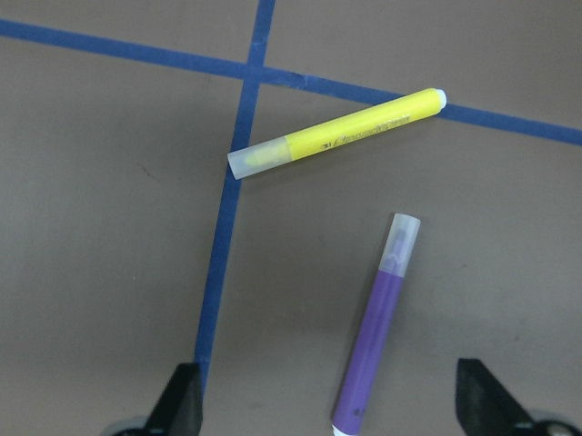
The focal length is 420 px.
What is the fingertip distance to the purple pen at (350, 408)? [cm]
9.8 cm.
